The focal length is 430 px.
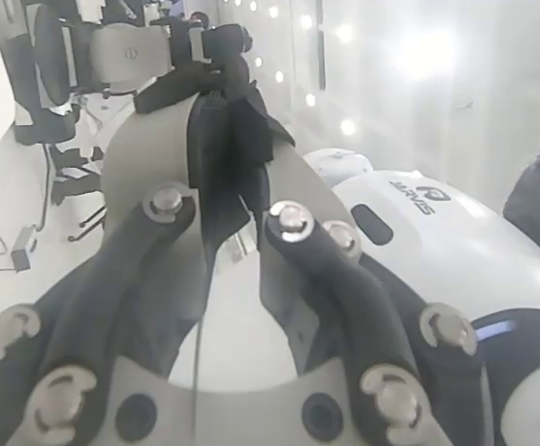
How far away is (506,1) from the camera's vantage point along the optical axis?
3.045m

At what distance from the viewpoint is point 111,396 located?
0.243 feet

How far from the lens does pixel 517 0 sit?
2.954 meters

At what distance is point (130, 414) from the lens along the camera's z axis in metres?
0.073

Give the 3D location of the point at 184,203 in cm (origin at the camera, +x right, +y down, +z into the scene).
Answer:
(-2.0, -0.6, 10.3)

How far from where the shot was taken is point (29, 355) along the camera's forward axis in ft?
0.263

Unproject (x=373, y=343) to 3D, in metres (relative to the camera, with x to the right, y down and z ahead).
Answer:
(0.017, 0.018, 0.080)

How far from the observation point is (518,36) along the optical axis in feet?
10.156

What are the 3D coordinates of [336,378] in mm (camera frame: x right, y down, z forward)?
(10, 23, 79)

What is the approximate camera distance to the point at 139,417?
0.239ft

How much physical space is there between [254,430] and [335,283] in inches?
1.11

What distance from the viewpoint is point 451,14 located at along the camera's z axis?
3.603m

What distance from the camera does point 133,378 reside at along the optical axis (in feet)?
0.253
